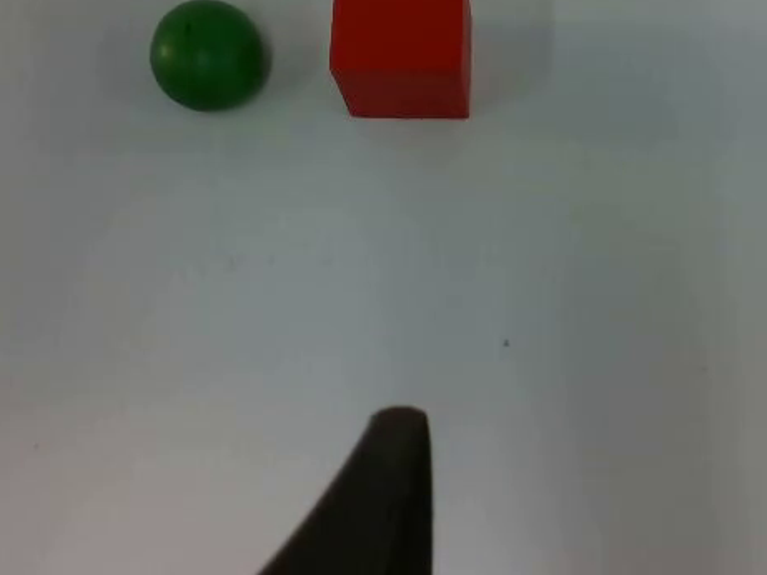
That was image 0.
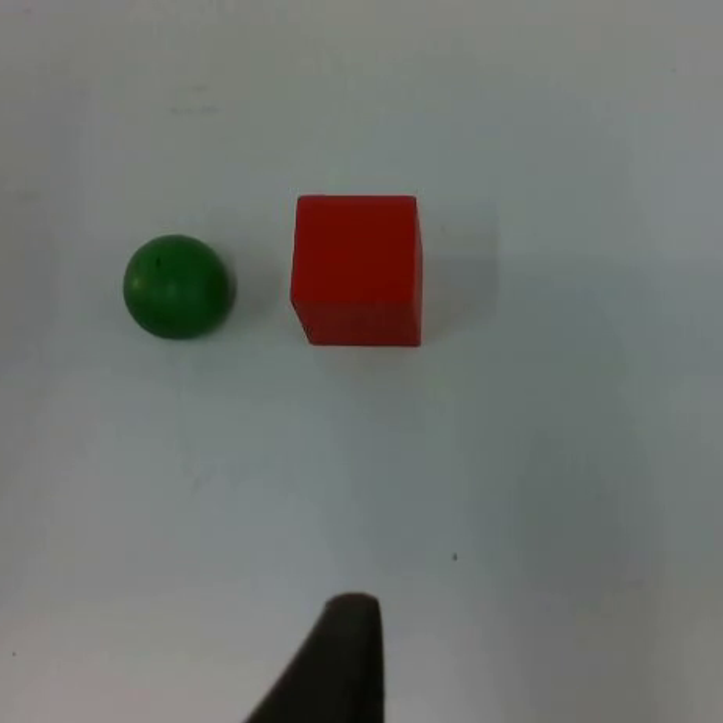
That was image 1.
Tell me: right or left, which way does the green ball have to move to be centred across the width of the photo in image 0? right
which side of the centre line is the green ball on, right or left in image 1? left
